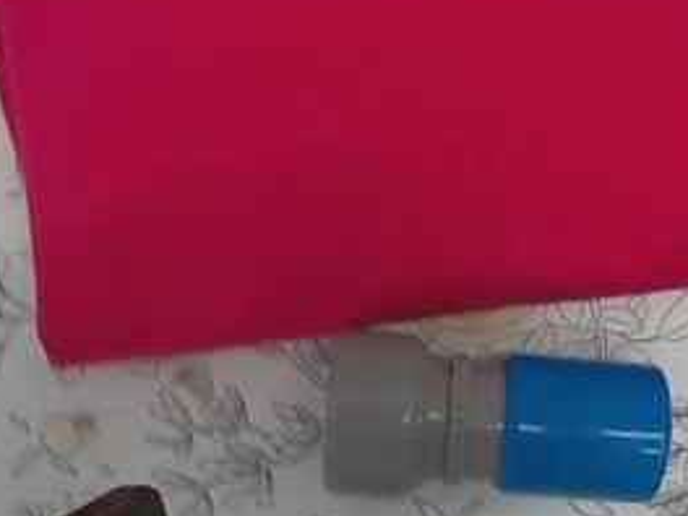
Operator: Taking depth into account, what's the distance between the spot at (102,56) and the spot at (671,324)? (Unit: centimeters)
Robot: 12.2 centimeters.
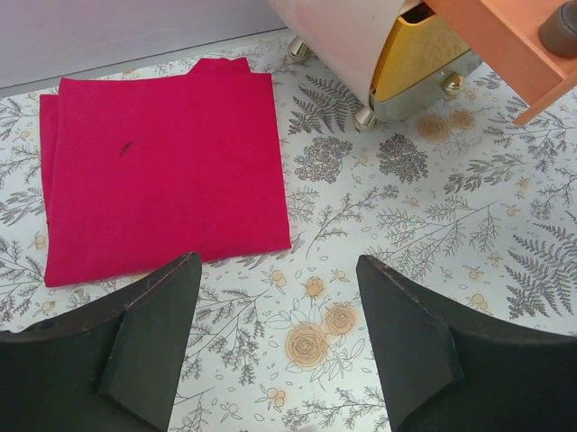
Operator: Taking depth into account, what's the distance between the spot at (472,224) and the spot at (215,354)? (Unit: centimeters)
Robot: 29.7 centimeters.
